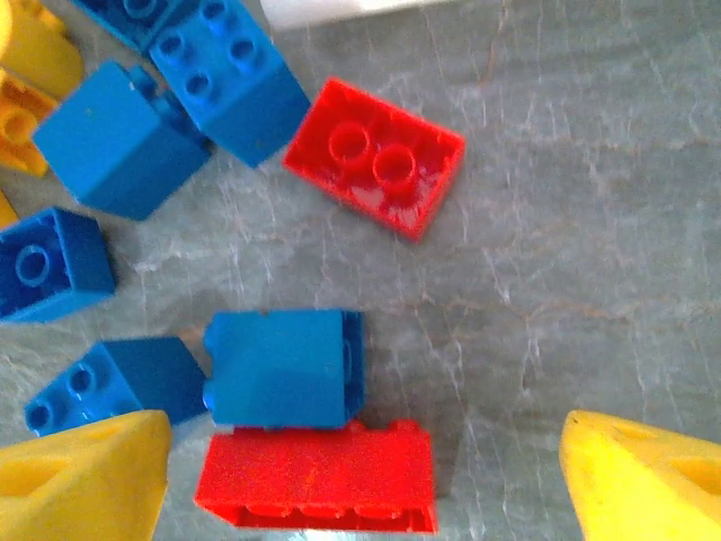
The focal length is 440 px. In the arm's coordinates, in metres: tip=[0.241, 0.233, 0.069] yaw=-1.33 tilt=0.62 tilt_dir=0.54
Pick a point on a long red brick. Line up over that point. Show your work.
Long red brick: pixel (316, 481)
Spot straight below the gripper: (400, 395)
Gap right in the image ~ -0.018 m
Gap up in the image ~ -0.018 m
Image right, in the arm's axes = (cos(yaw), sin(yaw)) = (cos(-1.33), sin(-1.33)) = (0.238, -0.971)
Image up, in the arm's axes = (-sin(yaw), cos(yaw)) = (0.971, 0.238)
Move = gap right * image right + gap up * image up = -0.018 * (0.238, -0.971) + (-0.018) * (0.971, 0.238) = (-0.022, 0.013) m
Target = tip + move = (0.241, 0.233) + (-0.022, 0.013) = (0.219, 0.246) m
Length of the move = sqrt((-0.022)**2 + 0.013**2) = 0.026 m
Lined up before the move (within 0.02 m)? 0.026 >= 0.02, so no
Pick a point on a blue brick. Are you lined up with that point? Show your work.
Blue brick: pixel (282, 366)
Spot straight below the gripper: (400, 395)
Gap right in the image ~ -0.028 m
Gap up in the image ~ 0.011 m
Image right, in the arm's axes = (cos(yaw), sin(yaw)) = (cos(-1.33), sin(-1.33)) = (0.238, -0.971)
Image up, in the arm's axes = (-sin(yaw), cos(yaw)) = (0.971, 0.238)
Move = gap right * image right + gap up * image up = -0.028 * (0.238, -0.971) + 0.011 * (0.971, 0.238) = (0.004, 0.030) m
Target = tip + move = (0.241, 0.233) + (0.004, 0.030) = (0.245, 0.263) m
Length of the move = sqrt(0.004**2 + 0.030**2) = 0.030 m
Lined up (within 0.02 m)? 0.030 >= 0.02, so no
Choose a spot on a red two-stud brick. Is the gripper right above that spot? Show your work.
Red two-stud brick: pixel (374, 156)
Spot straight below the gripper: (400, 395)
Gap right in the image ~ -0.004 m
Gap up in the image ~ 0.074 m
Image right, in the arm's axes = (cos(yaw), sin(yaw)) = (cos(-1.33), sin(-1.33)) = (0.238, -0.971)
Image up, in the arm's axes = (-sin(yaw), cos(yaw)) = (0.971, 0.238)
Move = gap right * image right + gap up * image up = -0.004 * (0.238, -0.971) + 0.074 * (0.971, 0.238) = (0.071, 0.021) m
Target = tip + move = (0.241, 0.233) + (0.071, 0.021) = (0.312, 0.254) m
Length of the move = sqrt(0.071**2 + 0.021**2) = 0.074 m
Lined up (within 0.02 m)? 0.074 >= 0.02, so no
